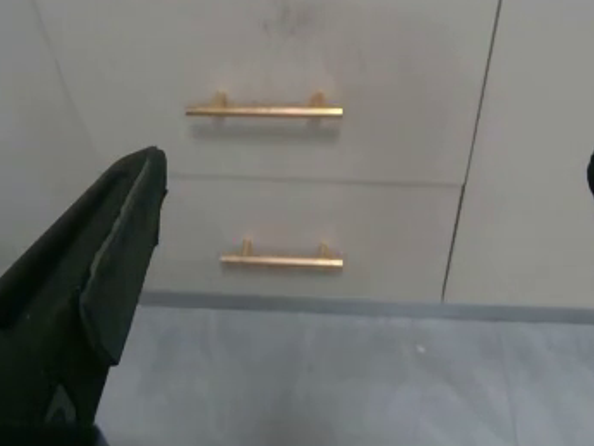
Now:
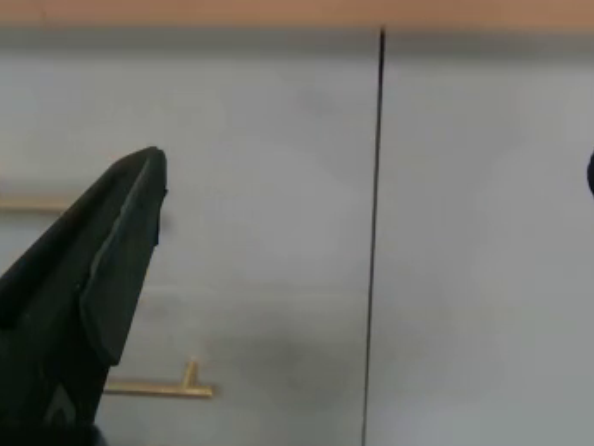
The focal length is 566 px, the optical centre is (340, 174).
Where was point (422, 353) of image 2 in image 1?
[530, 105]
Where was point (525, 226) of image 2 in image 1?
out of view
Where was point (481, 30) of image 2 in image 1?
out of view
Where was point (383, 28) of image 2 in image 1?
out of view
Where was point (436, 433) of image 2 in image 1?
[519, 238]
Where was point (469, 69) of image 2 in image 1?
out of view
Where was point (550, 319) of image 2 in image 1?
out of view
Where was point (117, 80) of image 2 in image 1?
out of view
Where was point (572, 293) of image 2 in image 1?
out of view
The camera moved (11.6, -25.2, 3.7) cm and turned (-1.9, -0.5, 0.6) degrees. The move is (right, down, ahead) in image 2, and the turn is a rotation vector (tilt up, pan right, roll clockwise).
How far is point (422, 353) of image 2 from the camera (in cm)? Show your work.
Match in image 1: (530, 105)
Lens distortion: small
Without the rotation = (530, 105) rotated by (1.9, 0.5, -0.6) degrees = (536, 84)
Disparity in y = 84 - 353 = -269 px
Pixels from centre = 84 - 174 = -90 px
Depth = (focal length × move down - pixels from centre × move ahead) / disparity = (566 × (-25.2) - (-90) × 3.7) / (-269) = (-14263.2 - (-333)) / (-269) = -13930.2 / (-269) = 51.8 cm
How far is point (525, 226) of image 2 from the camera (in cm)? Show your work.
Match in image 1: out of view, so can't triangulate
Depth ≈ 37.7 cm
